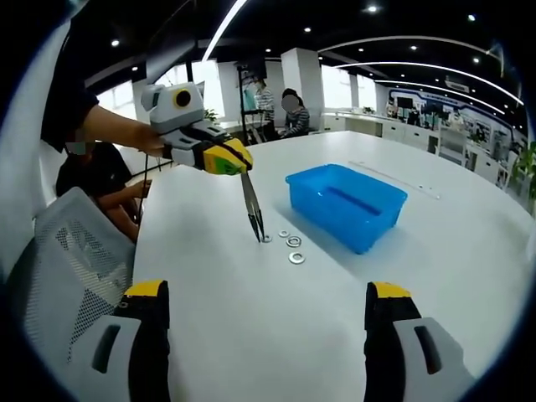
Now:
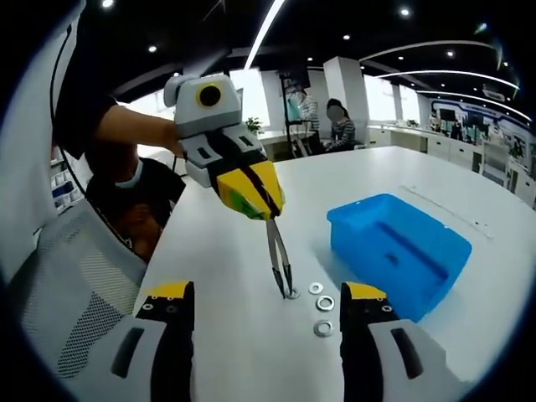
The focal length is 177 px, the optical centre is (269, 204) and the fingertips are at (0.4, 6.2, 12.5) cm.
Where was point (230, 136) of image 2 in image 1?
[200, 128]
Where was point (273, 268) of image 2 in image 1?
[248, 214]
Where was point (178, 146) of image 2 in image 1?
[160, 140]
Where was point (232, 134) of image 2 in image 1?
[201, 126]
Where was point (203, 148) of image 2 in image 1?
[183, 138]
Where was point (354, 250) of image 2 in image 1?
[309, 202]
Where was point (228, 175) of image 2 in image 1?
[211, 149]
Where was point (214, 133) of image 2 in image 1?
[187, 128]
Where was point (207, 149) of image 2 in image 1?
[186, 138]
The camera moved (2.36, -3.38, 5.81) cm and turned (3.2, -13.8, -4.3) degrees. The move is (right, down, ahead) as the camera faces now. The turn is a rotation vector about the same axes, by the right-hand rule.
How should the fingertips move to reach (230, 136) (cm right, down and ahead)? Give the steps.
Match in image 1: (200, 128)
Lens distortion: too large to triangulate
Depth by eye ≈ 17.5 cm
Right of the camera ≈ -4.1 cm
Down from the camera ≈ -7.1 cm
From the fingertips = (right, down, depth) − fingertips = (-4.1, -7.1, 17.5) − (0.4, 6.2, 12.5) = (-4.5, -13.3, 5.0) cm
Would the fingertips close on that exact spot? no
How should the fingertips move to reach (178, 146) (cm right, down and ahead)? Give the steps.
Match in image 1: (160, 140)
Lens distortion: too large to triangulate
Depth by eye ≈ 16.6 cm
Right of the camera ≈ -9.7 cm
Down from the camera ≈ -6.3 cm
From the fingertips = (right, down, depth) − fingertips = (-9.7, -6.3, 16.6) − (0.4, 6.2, 12.5) = (-10.1, -12.5, 4.1) cm
Would the fingertips close on that exact spot? no
